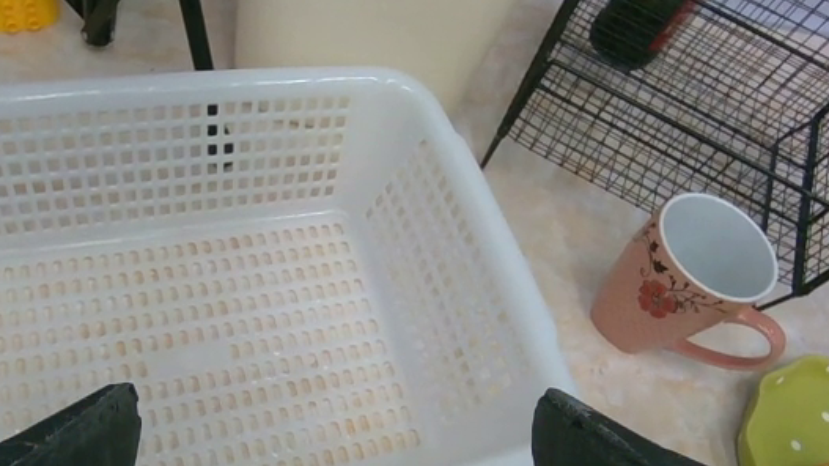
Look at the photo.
**Question:** To set a sponge in the opposite half of the image from the part of the white basket near (125, 90), should the robot put it in the right or left half?
**Answer:** right

**Question:** After a pan to centre the white basket near (125, 90) that stops halfway, on which side of centre does the white basket near (125, 90) remain, right or left?
**Answer:** left

**Question:** Which side of centre, left or right, is the only one the mug is absent from?
**Answer:** left

